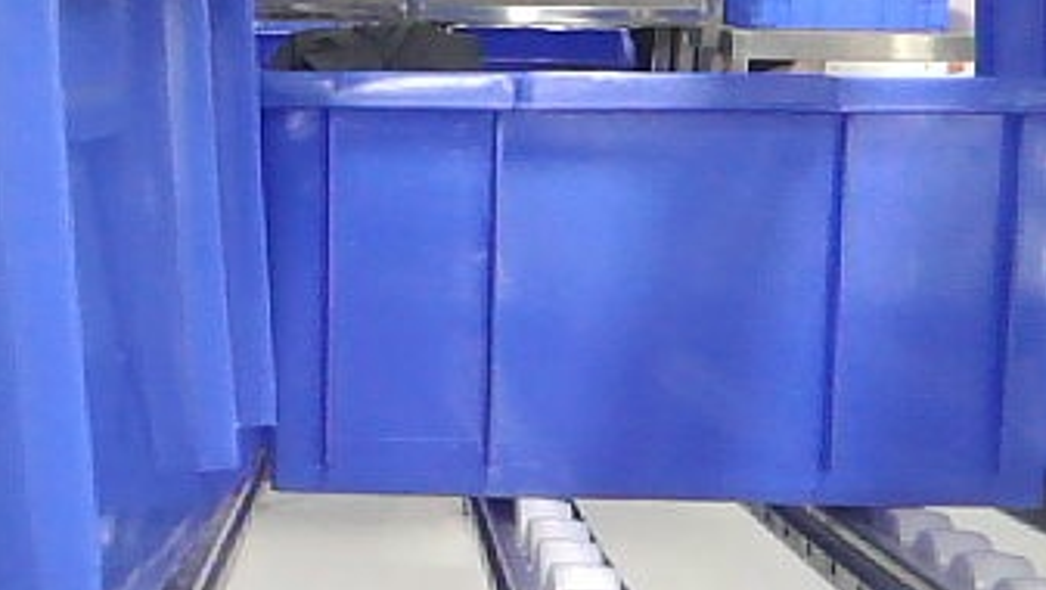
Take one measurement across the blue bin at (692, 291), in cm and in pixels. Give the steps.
True size ≈ 17.1 cm
Edges: (692, 76), (692, 495)
Size in the image = 495 - 76 = 419 px
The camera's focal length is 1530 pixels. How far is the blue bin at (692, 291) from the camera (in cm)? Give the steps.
Depth = focal length * true size / size in the image = 1530 * 17.1 / 419 = 62.4 cm
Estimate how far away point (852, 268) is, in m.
0.617
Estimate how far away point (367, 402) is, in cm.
64.3
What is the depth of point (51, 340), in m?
0.261
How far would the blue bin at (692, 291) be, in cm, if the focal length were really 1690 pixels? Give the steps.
Depth = focal length * true size / size in the image = 1690 * 17.1 / 419 = 69.0 cm
